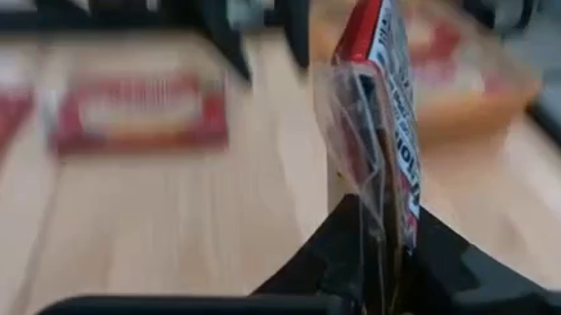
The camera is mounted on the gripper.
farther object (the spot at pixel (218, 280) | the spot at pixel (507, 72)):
The spot at pixel (507, 72)
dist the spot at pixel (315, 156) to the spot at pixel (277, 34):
24.1 centimeters
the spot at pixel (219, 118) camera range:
40.4 centimeters
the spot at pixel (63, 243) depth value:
31.7 centimeters
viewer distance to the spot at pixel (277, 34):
56.4 centimeters
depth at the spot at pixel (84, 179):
36.2 centimeters
